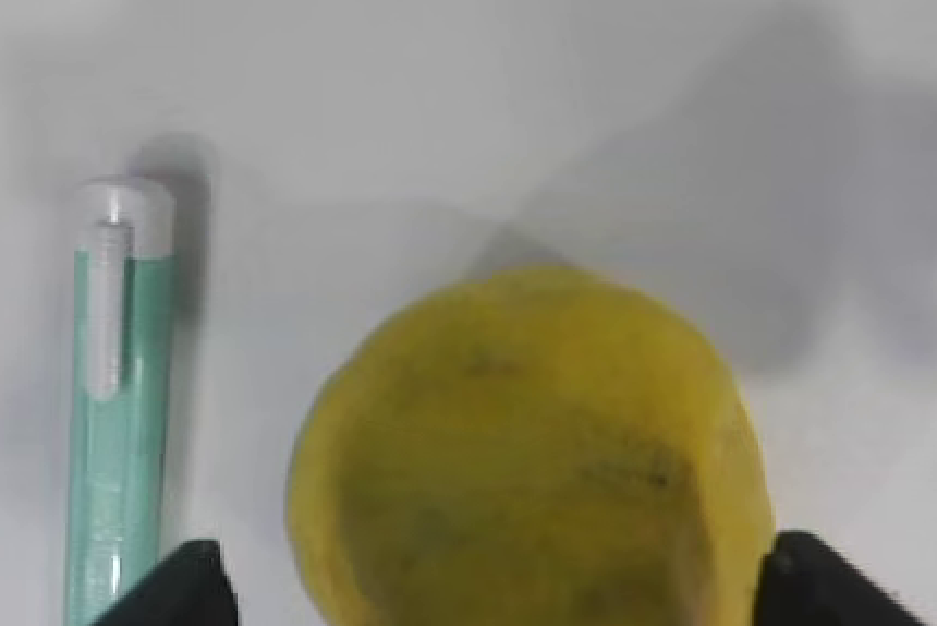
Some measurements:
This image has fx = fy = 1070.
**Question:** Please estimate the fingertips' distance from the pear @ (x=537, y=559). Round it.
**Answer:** about 1 centimeter

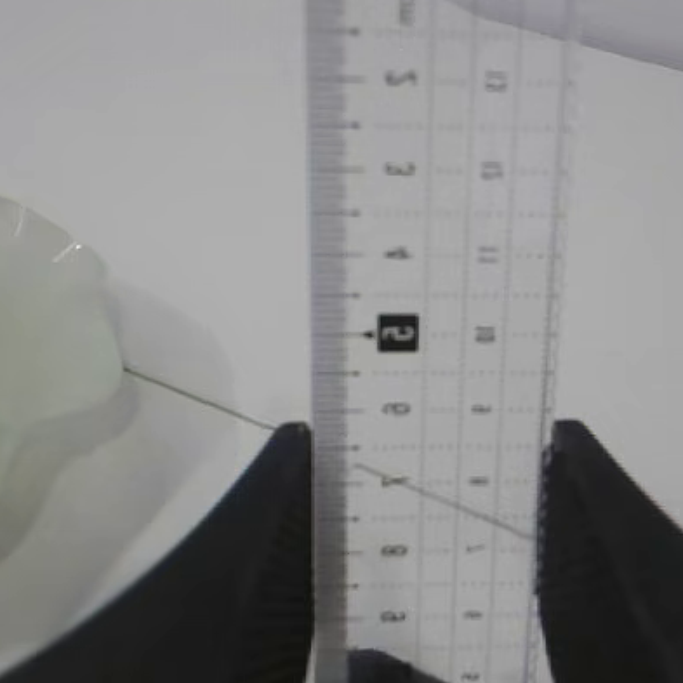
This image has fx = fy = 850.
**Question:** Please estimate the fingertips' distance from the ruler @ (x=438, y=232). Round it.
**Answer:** about 3 centimeters

